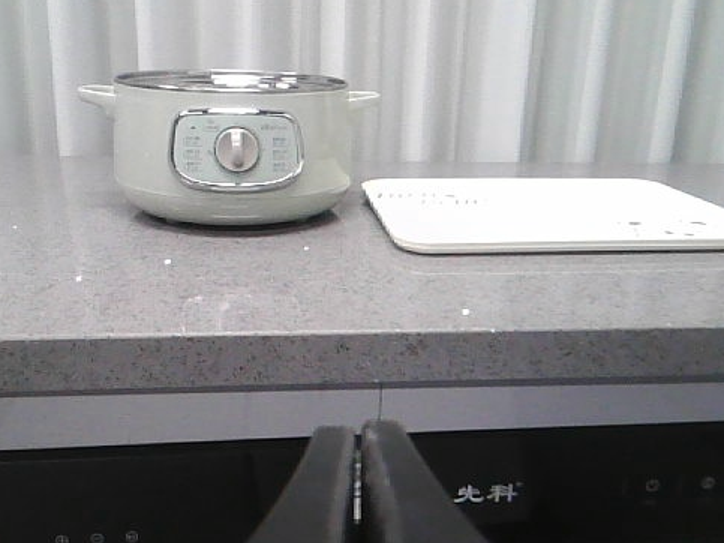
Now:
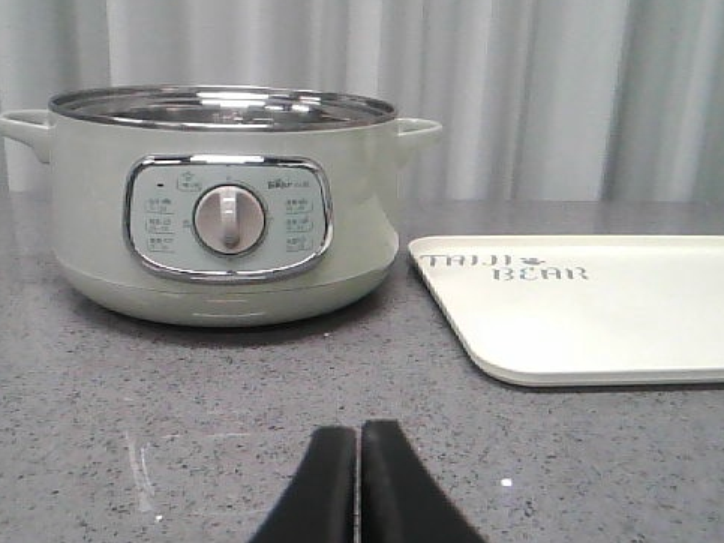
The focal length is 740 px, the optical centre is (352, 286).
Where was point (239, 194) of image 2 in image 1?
[242, 133]
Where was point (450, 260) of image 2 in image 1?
[392, 195]
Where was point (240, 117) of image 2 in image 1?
[240, 93]
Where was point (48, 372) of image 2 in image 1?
[124, 247]
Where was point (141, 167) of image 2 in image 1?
[180, 116]
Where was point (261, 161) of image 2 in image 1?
[256, 112]
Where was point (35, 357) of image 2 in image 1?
[113, 241]
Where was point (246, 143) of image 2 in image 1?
[247, 101]
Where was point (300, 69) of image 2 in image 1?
[284, 61]
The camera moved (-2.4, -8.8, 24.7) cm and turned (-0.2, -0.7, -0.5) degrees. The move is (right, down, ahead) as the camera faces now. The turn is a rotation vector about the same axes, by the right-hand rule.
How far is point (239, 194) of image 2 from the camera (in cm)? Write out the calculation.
In image 1: (242, 133)
Lens distortion: small
Without the rotation = (242, 133) rotated by (0.2, 0.7, 0.5) degrees = (252, 130)
Disparity in y = 130 − 194 = -64 px
Pixels from centre = 130 − 286 = -156 px
Depth = (focal length × move down − pixels from centre × move ahead) / disparity = (740 × (-8.8) − (-156) × 24.7) / (-64) = (-6512 − (-3853.2)) / (-64) = -2658.8 / (-64) = 41.5 cm
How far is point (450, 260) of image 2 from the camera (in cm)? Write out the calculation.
In image 1: (392, 195)
Lens distortion: small
Without the rotation = (392, 195) rotated by (0.2, 0.7, 0.5) degrees = (402, 193)
Disparity in y = 193 − 260 = -67 px
Pixels from centre = 193 − 286 = -93 px
Depth = (focal length × move down − pixels from centre × move ahead) / disparity = (740 × (-8.8) − (-93) × 24.7) / (-67) = (-6512 − (-2297.1)) / (-67) = -4214.9 / (-67) = 62.9 cm
